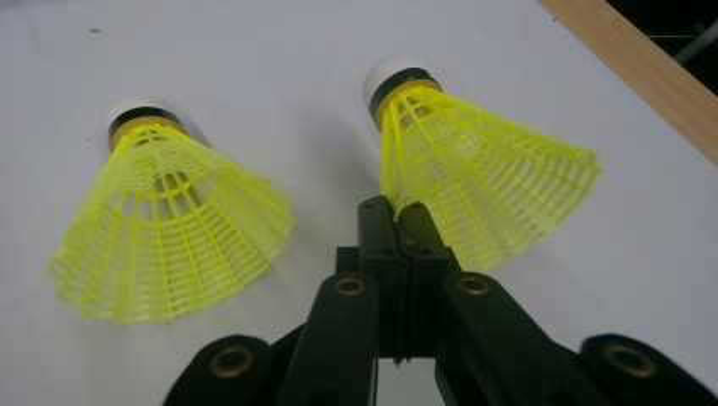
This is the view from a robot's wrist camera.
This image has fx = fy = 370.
> Find the depth of the spot at (388, 230). In millimeters, please.
88 mm
> How much farther from the viewer is the spot at (630, 122) than the spot at (258, 222), in millimeters?
66 mm
> How far into the scene is the spot at (420, 379), counting from the camera, in millimeters?
135 mm
> Quick one: depth of the spot at (366, 141), in millimeters?
175 mm
> How far does the camera sit from the spot at (173, 293), in millimeters?
132 mm
> Find the distance between the spot at (683, 315) and the camera. In millimeters, please.
167 mm
> What's the straight distance from the spot at (683, 315) over to the spot at (258, 222), in millimeters?
194 mm
